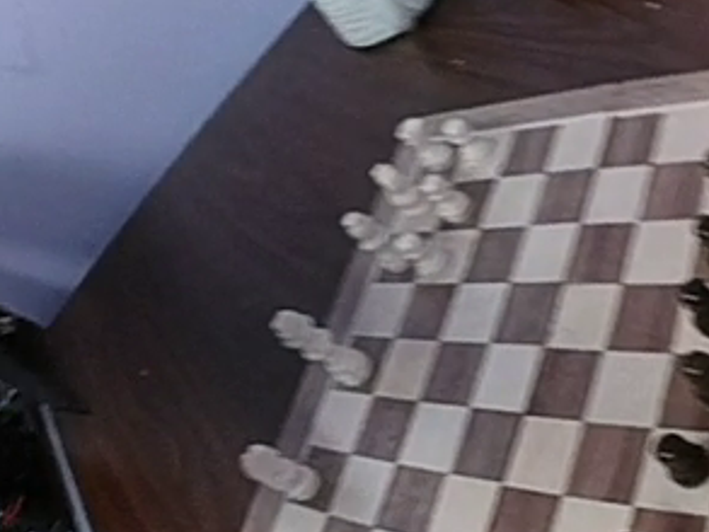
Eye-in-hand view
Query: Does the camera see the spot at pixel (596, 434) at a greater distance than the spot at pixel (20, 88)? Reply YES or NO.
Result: NO
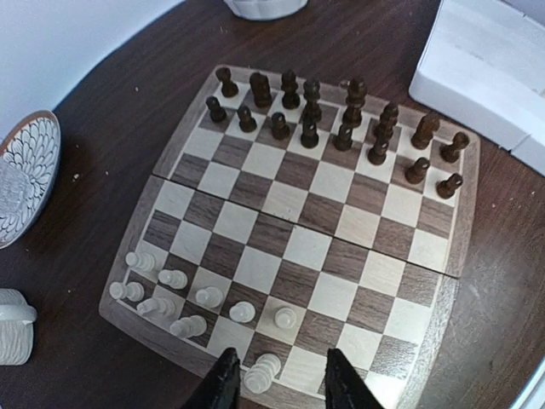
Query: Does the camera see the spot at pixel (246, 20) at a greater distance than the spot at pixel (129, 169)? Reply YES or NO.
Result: YES
